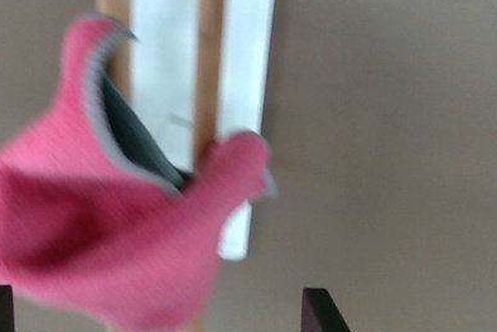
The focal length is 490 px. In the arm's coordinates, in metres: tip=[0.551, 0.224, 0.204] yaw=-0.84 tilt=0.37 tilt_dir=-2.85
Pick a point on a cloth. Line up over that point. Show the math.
Cloth: at (124, 234)
Going straight down, the gripper lands at: (193, 180)
Offset right in the picture ≈ -0.026 m
Offset up in the picture ≈ -0.011 m
Picture right, in the arm's axes = (cos(yaw), sin(yaw)) = (cos(-0.84), sin(-0.84)) = (0.667, -0.745)
Picture up, in the arm's axes = (-sin(yaw), cos(yaw)) = (0.745, 0.667)
Move = offset right × picture right + offset up × picture up = -0.026 × (0.667, -0.745) + (-0.011) × (0.745, 0.667) = (-0.026, 0.012) m
New position = tip + move = (0.551, 0.224) + (-0.026, 0.012) = (0.525, 0.236) m
Length of the move = √((-0.026)² + 0.012²) = 0.029 m
Already lined up (within 0.02 m)? 0.029 ≥ 0.02, so no
